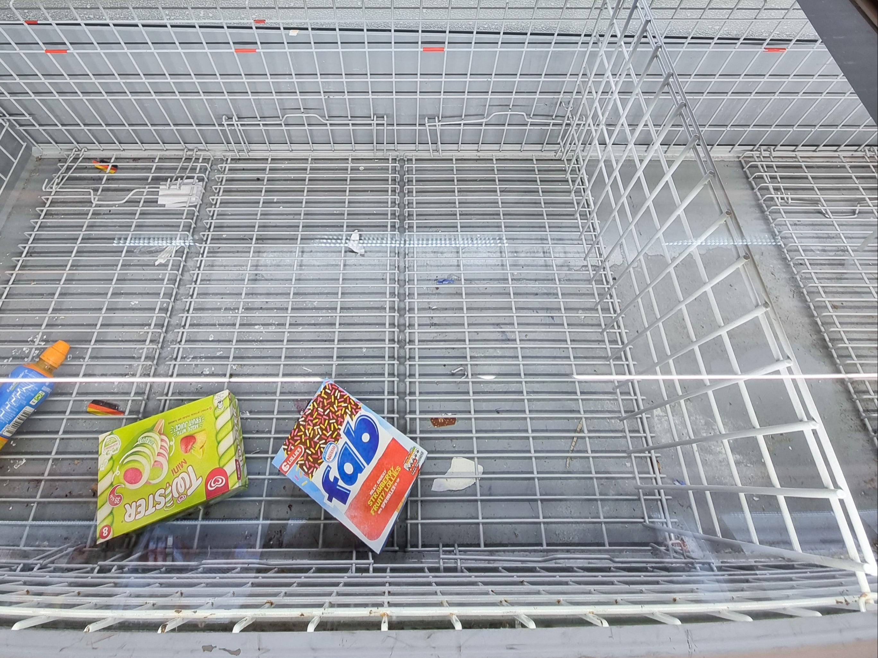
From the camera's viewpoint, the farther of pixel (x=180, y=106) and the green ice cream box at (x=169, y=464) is pixel (x=180, y=106).
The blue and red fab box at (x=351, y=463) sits 56 centimetres from the camera.
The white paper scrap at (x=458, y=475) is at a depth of 61 centimetres.
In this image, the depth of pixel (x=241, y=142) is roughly 78 centimetres.
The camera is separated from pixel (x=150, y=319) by 68 centimetres.
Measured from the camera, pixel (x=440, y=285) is 71 centimetres away.
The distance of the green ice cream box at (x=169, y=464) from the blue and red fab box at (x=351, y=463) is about 20 centimetres.
